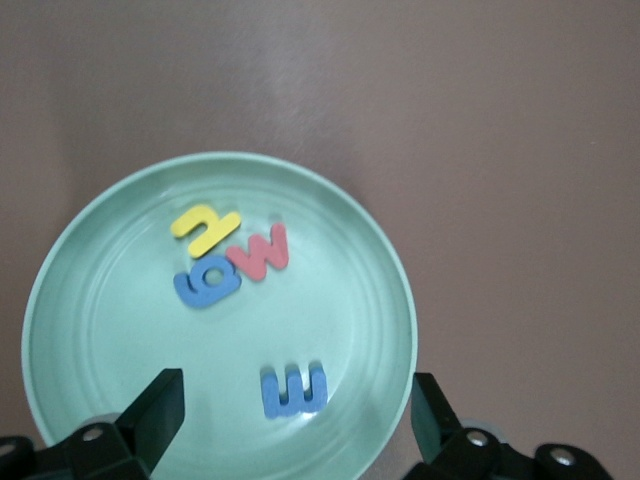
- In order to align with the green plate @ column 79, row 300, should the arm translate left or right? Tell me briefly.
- Easy: left.
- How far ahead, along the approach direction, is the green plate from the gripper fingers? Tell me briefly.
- Around 0.042 metres to go.
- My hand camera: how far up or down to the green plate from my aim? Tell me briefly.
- Just 0.029 metres up.
